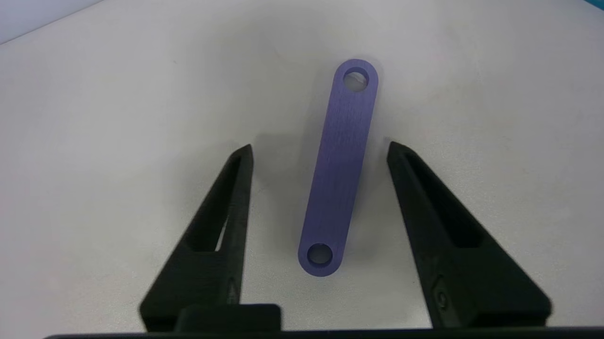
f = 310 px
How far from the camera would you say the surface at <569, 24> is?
0.124 m from the camera.
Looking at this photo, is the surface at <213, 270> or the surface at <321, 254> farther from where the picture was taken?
The surface at <321, 254> is further.
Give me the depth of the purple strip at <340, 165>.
Estimated at 0.121 m.
